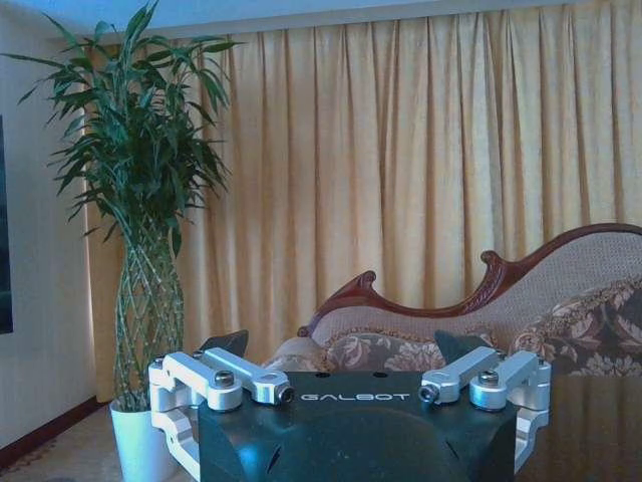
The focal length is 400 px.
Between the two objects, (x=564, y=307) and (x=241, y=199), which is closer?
(x=564, y=307)

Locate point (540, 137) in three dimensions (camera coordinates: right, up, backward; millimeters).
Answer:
(1275, 641, -2300)

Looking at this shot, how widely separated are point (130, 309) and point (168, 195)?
541mm

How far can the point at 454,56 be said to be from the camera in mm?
2329

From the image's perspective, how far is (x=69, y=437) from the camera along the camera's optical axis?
2.21 m

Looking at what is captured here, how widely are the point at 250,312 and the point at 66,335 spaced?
3.640 feet

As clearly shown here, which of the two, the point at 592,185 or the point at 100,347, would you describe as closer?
the point at 592,185

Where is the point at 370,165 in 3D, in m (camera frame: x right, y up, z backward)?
(0.288, 0.488, -2.376)

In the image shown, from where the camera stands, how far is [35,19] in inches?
82.88

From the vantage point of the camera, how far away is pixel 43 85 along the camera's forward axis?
2.24m

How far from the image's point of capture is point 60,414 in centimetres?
230.9

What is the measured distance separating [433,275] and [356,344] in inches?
38.25

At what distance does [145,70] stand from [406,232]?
1.62 meters

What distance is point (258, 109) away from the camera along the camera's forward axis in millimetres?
2451

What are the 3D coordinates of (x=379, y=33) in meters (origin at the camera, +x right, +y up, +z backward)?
(0.345, 1.285, -2.373)

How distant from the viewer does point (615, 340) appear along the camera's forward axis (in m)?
1.47

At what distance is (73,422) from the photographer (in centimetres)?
235.7

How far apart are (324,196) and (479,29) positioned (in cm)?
133.4

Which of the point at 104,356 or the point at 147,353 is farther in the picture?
the point at 104,356

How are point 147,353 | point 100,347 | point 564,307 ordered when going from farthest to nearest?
1. point 100,347
2. point 147,353
3. point 564,307

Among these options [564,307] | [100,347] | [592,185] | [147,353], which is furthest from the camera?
[100,347]

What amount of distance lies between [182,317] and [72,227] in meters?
1.12

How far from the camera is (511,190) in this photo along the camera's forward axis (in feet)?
7.64
